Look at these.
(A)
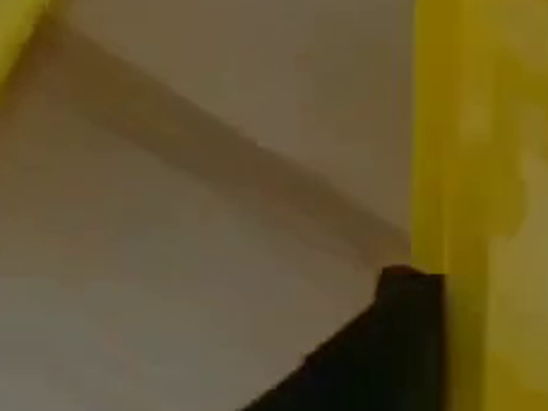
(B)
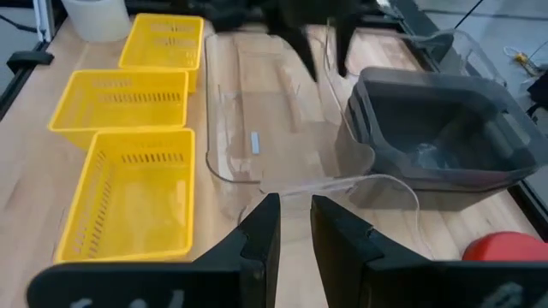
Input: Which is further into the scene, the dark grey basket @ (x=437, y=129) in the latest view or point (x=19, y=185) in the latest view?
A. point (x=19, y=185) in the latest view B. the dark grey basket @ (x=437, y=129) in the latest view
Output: B.
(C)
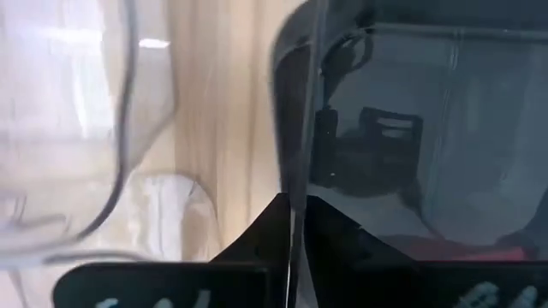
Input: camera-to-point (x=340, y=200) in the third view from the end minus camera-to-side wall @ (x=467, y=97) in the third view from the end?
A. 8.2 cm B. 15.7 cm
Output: A.
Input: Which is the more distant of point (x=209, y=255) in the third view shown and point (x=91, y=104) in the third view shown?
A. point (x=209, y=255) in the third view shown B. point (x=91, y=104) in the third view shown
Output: A.
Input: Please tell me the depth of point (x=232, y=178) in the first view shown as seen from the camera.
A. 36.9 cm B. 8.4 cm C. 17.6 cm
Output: C.
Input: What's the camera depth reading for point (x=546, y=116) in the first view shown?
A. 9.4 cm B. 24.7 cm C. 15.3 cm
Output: C.
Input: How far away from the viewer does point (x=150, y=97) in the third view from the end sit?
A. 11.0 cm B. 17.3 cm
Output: B.
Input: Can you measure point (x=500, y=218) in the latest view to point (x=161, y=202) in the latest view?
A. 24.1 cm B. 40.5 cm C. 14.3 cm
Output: A.
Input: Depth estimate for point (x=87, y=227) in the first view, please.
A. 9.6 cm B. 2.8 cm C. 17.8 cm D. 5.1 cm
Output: C.
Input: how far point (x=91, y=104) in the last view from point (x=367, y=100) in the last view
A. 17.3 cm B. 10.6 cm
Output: A.
